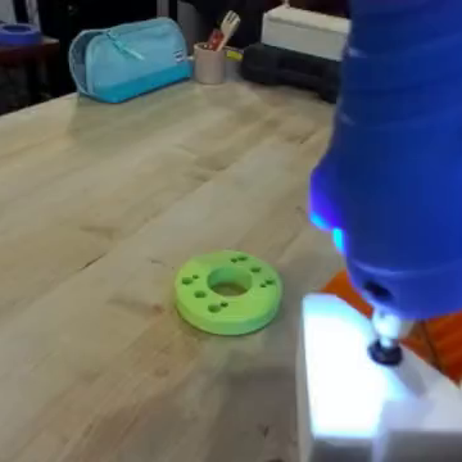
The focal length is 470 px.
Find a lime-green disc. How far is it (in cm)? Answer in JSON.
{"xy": [226, 284], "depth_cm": 41.8}
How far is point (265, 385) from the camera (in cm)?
34.4
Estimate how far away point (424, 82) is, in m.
0.099
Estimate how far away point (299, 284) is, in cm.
44.1
